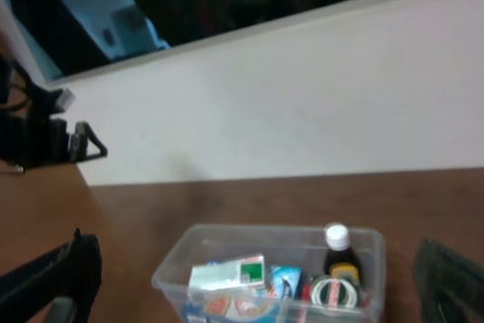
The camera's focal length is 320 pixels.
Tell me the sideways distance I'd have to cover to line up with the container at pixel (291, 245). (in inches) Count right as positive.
2.0

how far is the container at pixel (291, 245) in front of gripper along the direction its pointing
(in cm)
31.3

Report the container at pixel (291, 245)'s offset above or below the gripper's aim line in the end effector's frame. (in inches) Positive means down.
10.8

